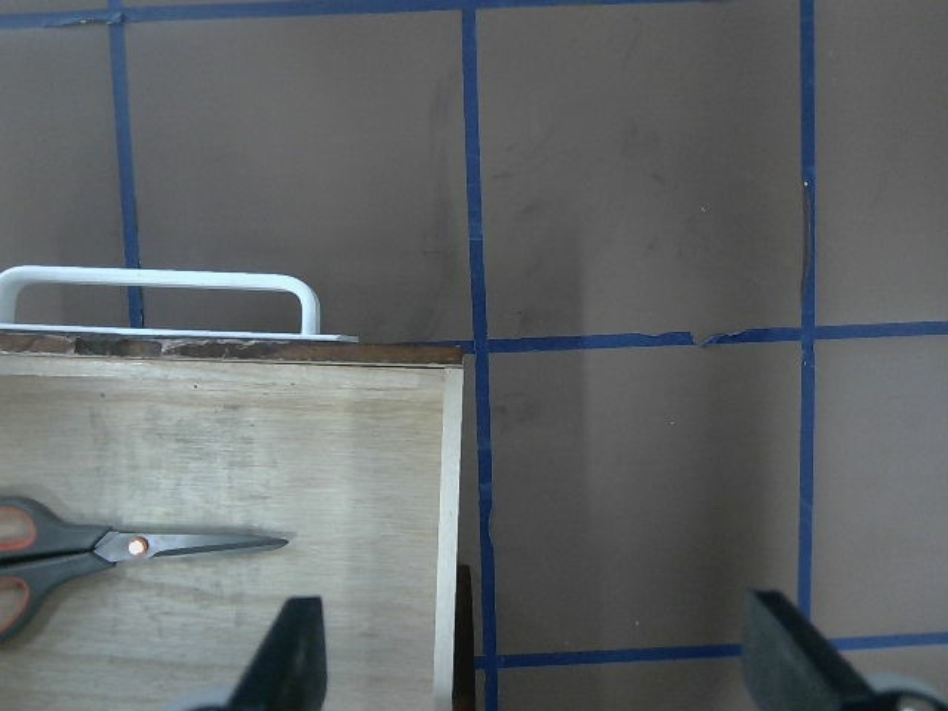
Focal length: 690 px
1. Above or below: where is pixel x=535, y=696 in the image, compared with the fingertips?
below
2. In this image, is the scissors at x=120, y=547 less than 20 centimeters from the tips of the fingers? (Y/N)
N
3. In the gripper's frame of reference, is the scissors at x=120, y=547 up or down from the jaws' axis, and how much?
down by 6.3 centimeters
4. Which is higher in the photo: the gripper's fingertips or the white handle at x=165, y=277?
the white handle at x=165, y=277
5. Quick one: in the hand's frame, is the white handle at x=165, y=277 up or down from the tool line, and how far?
up by 8.0 centimeters
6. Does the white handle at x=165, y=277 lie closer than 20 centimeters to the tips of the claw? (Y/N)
N
